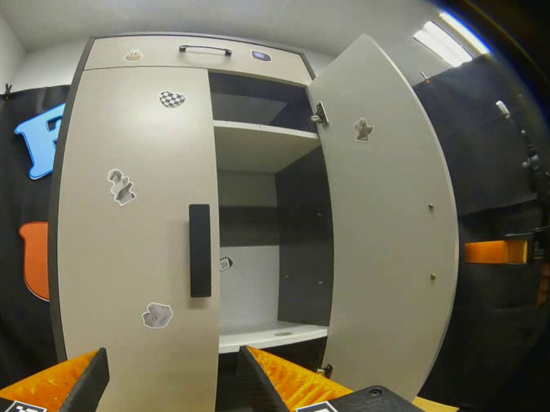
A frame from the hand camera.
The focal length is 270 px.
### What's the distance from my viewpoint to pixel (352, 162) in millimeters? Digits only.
464

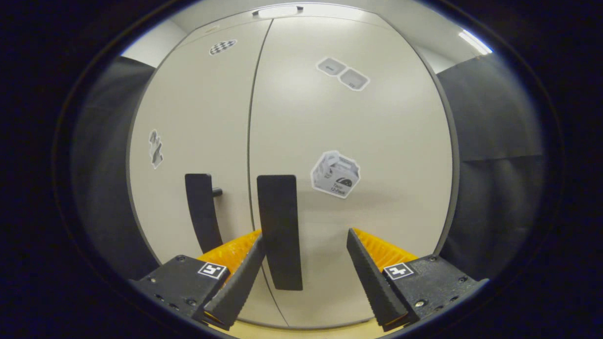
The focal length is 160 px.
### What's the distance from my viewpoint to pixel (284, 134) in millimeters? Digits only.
150

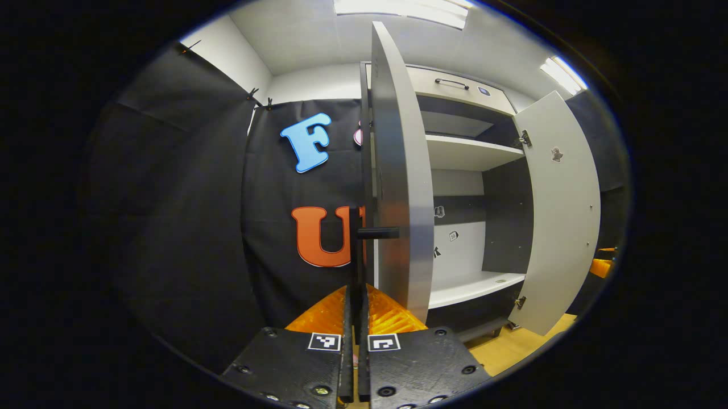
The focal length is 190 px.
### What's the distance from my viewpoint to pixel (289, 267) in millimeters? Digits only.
716

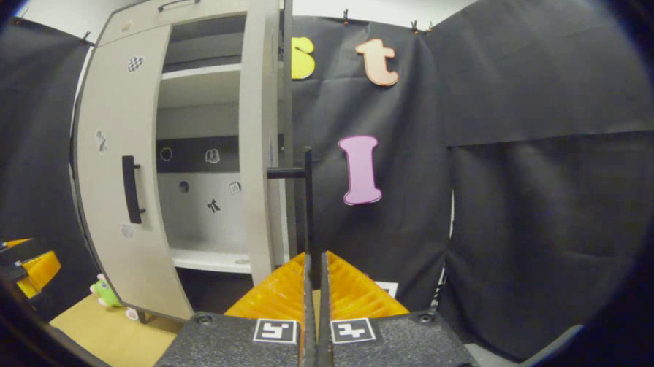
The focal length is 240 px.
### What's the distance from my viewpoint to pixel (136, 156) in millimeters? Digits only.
123

